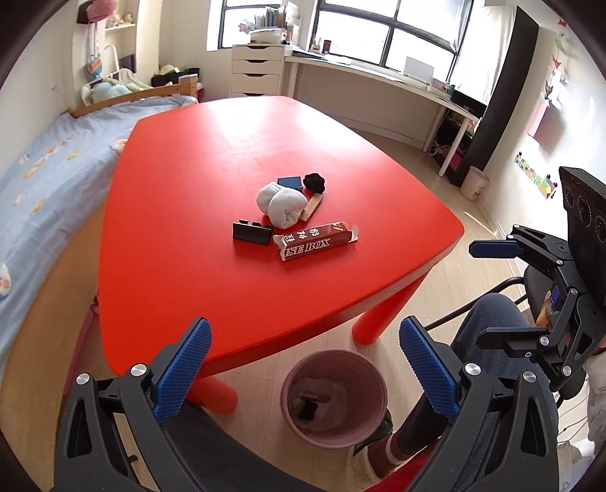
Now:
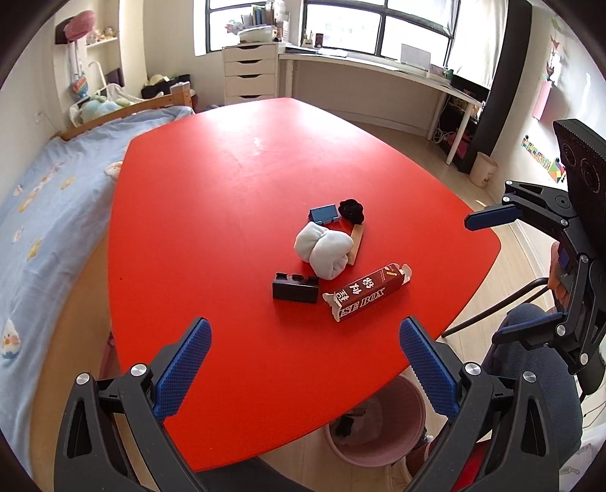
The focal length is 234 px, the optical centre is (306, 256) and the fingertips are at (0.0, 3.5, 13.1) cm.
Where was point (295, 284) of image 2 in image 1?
[251, 226]
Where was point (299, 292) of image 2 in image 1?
[254, 233]
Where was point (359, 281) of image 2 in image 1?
[306, 230]
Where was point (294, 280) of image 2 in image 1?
[252, 225]
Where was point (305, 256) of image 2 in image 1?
[264, 208]
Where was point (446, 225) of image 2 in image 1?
[406, 207]
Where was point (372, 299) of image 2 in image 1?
[317, 246]
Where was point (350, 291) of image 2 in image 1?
[297, 236]
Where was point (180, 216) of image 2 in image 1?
[170, 180]
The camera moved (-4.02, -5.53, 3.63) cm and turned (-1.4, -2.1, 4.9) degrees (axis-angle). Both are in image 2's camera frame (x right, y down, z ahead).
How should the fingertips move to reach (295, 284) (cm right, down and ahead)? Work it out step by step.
In image 1: (251, 226)
Lens distortion: small
Without the rotation = (251, 226) rotated by (1.4, 2.1, -4.9) degrees = (257, 225)
Shift in y = 225 - 284 = -59 px
Pixels from centre = 225 - 256 = -31 px
Depth = (focal length * move down - pixels from centre * move ahead) / shift = (234 * (-5.53) - (-31) * 3.63) / (-59) = (-1294.02 - (-112.53)) / (-59) = -1181.49 / (-59) = 20.0 cm
Right of the camera = (x - centre x) * depth / focal length = (295 - 306) * 20.0 / 234 = -0.9 cm
Down from the camera = (y - centre y) * depth / focal length = (284 - 256) * 20.0 / 234 = 2.4 cm
From the fingertips = (right, down, depth) - fingertips = (-0.9, 2.4, 20.0) - (0.0, 3.5, 13.1) = (-0.9, -1.1, 6.9) cm
Would the fingertips close on that exact spot? no
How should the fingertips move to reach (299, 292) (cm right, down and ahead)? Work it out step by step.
In image 1: (254, 233)
Lens distortion: small
Without the rotation = (254, 233) rotated by (1.4, 2.1, -4.9) degrees = (261, 232)
Shift in y = 232 - 292 = -60 px
Pixels from centre = 232 - 256 = -24 px
Depth = (focal length * move down - pixels from centre * move ahead) / shift = (234 * (-5.53) - (-24) * 3.63) / (-60) = (-1294.02 - (-87.12)) / (-60) = -1206.9 / (-60) = 20.1 cm
Right of the camera = (x - centre x) * depth / focal length = (299 - 306) * 20.1 / 234 = -0.6 cm
Down from the camera = (y - centre y) * depth / focal length = (292 - 256) * 20.1 / 234 = 3.1 cm
From the fingertips = (right, down, depth) - fingertips = (-0.6, 3.1, 20.1) - (0.0, 3.5, 13.1) = (-0.6, -0.4, 7.0) cm
Would the fingertips close on that exact spot? no
